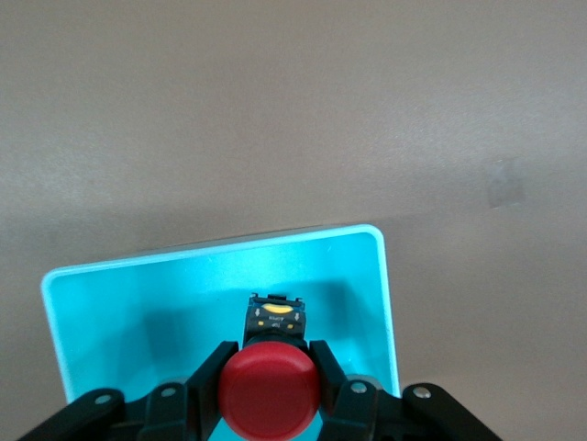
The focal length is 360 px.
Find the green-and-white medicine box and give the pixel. green-and-white medicine box not found
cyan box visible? yes
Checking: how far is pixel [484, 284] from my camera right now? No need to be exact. around 23 cm
